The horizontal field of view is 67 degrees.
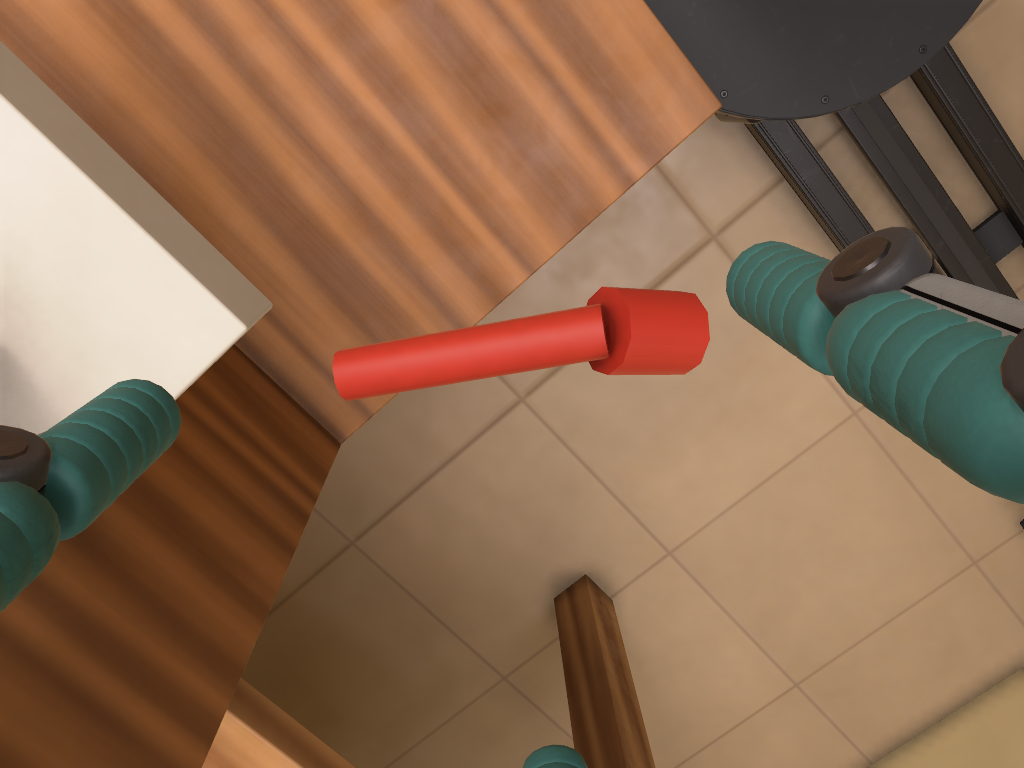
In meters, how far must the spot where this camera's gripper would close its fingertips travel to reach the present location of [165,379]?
0.228

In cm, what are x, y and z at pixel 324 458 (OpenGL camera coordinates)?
(-15.0, -6.0, -62.6)

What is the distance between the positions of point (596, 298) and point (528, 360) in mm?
28

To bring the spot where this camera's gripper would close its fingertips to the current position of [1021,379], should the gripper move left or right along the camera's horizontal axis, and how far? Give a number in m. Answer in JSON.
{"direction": "right", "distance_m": 0.051}

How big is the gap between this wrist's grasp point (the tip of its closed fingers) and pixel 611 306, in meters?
0.083

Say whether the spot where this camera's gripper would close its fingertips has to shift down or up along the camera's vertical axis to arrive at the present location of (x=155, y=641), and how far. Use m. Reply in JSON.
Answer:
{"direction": "down", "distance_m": 0.095}

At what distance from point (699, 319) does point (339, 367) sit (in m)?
0.107

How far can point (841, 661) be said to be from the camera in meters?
1.343

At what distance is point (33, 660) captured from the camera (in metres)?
0.312

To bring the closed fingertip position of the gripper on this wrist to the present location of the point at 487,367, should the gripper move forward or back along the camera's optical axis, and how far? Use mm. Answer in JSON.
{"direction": "forward", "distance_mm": 62}

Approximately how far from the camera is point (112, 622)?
0.355 m

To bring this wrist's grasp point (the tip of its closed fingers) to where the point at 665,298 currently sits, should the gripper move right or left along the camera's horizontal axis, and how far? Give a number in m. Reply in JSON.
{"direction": "right", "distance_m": 0.049}

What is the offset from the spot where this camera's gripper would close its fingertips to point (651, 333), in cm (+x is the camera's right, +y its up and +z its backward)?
(4.4, 4.0, -5.4)

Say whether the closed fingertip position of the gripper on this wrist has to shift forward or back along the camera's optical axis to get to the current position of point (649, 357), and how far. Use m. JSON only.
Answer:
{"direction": "forward", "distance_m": 0.057}

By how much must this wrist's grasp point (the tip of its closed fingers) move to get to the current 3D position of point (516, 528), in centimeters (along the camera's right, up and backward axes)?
(1.2, -20.3, -107.2)

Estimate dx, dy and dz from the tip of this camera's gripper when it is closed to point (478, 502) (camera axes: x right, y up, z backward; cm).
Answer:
(-4.7, -15.9, -105.4)

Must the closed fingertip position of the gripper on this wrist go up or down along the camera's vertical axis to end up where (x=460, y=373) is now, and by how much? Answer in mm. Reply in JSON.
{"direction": "up", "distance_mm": 29}

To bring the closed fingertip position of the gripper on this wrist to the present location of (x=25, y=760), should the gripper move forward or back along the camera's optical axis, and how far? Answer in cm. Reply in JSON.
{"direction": "forward", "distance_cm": 11.8}

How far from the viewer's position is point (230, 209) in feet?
1.977
